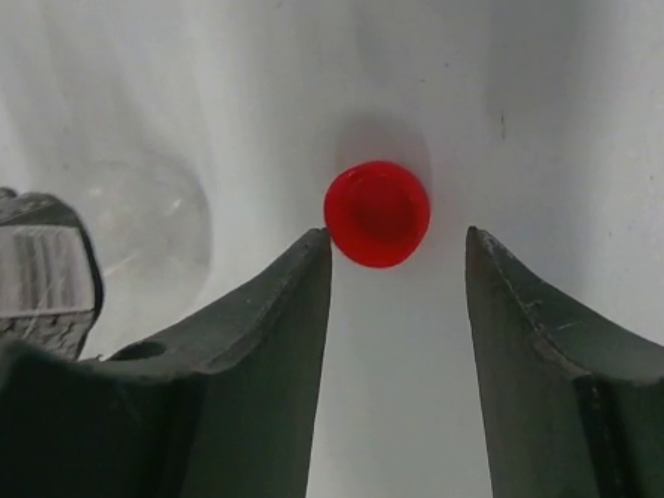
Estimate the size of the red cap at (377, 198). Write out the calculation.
Real span ≈ 3.4 cm
Endpoints: (377, 161), (377, 267)
Span in pixels = 267 − 161 = 106 px
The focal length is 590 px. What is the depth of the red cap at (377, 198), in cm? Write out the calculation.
Distance = focal length × real span / span in pixels = 590 × 3.4 / 106 = 18.9 cm
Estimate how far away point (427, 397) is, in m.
0.203
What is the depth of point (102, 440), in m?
0.043
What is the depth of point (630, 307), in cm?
17.1
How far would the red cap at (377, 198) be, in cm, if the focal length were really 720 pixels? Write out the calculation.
Distance = focal length × real span / span in pixels = 720 × 3.4 / 106 = 23.1 cm
